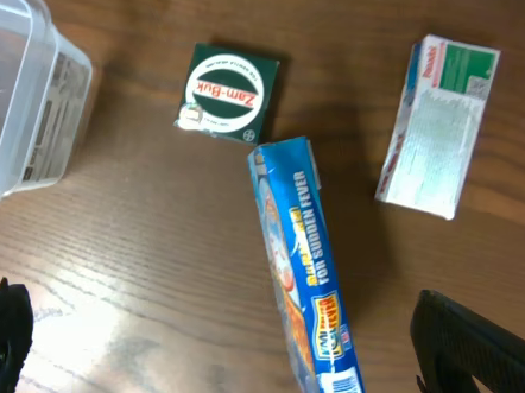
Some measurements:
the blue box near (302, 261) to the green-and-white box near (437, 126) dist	146 mm
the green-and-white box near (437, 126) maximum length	118 mm
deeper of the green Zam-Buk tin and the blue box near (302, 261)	the green Zam-Buk tin
